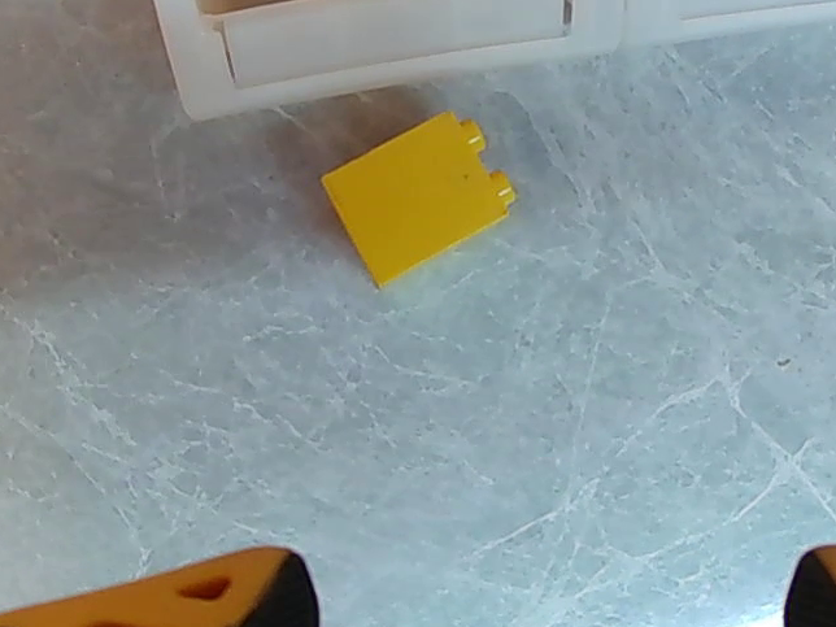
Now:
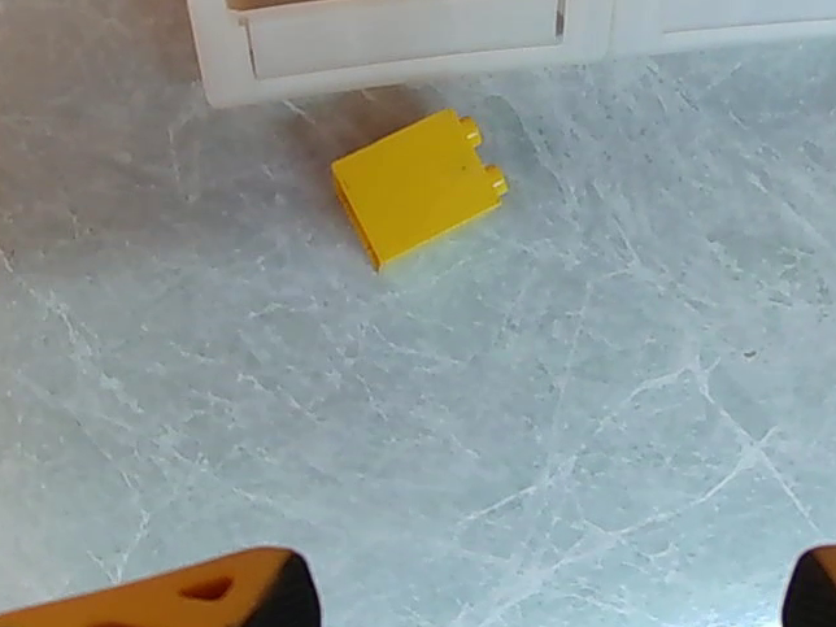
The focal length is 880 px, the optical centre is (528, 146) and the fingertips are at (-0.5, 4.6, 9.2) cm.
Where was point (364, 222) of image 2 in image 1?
[358, 240]
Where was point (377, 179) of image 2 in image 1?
[372, 192]
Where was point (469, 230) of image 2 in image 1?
[476, 241]
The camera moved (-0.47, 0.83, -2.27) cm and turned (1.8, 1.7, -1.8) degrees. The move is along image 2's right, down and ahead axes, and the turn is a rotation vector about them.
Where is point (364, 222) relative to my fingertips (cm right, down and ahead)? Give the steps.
Same point in image 1: (358, 240)
Lens distortion: small
With the camera's turn undone = (358, 240) rotated by (-1.8, -1.7, 1.8) degrees = (327, 263)
Disparity in y = 263 - 222 = 41 px
Pixels from centre = 263 - 146 = 117 px
Depth = (focal length × move down - pixels from centre × move ahead) / disparity = (880 × 0.83 - 117 × (-2.27)) / 41 = (730.4 - (-265.59)) / 41 = 995.99 / 41 = 24.3 cm
Right of the camera = (x - centre x) × depth / focal length = (364 - 528) × 24.3 / 880 = -4.5 cm
Down from the camera = (y - centre y) × depth / focal length = (222 - 146) × 24.3 / 880 = 2.1 cm
Offset = (right, down, depth) - fingertips = (-4.5, 2.1, 24.3) - (-0.5, 4.6, 9.2) = (-4.0, -2.5, 15.1) cm
Between the fingers? no
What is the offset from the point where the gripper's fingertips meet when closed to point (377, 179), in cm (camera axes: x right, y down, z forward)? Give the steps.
Same point in image 1: (372, 192)
Lens distortion: small
With the camera's turn undone = (372, 192) rotated by (-1.8, -1.7, 1.8) degrees = (343, 215)
Disparity in y = 215 - 179 = 36 px
Pixels from centre = 215 - 146 = 69 px
Depth = (focal length × move down - pixels from centre × move ahead) / disparity = (880 × 0.83 - 69 × (-2.27)) / 36 = (730.4 - (-156.63)) / 36 = 887.03 / 36 = 24.6 cm
Right of the camera = (x - centre x) × depth / focal length = (377 - 528) × 24.6 / 880 = -4.2 cm
Down from the camera = (y - centre y) × depth / focal length = (179 - 146) × 24.6 / 880 = 0.9 cm
Offset = (right, down, depth) - fingertips = (-4.2, 0.9, 24.6) - (-0.5, 4.6, 9.2) = (-3.7, -3.7, 15.4) cm
Between the fingers? no
